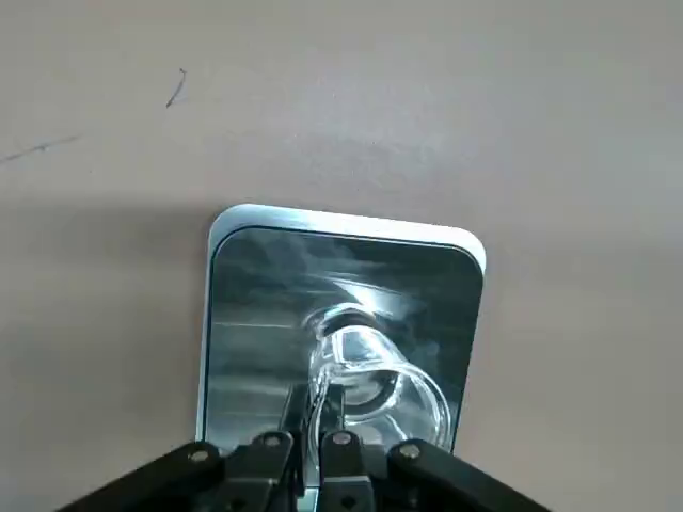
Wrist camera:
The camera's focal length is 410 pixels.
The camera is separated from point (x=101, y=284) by 22 cm.
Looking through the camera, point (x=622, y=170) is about 24 cm away.
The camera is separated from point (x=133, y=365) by 23 cm.
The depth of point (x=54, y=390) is 23 cm.
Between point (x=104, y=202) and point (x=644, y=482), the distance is 39 cm.
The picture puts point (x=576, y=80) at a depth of 23 cm.
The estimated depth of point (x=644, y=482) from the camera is 28 cm.
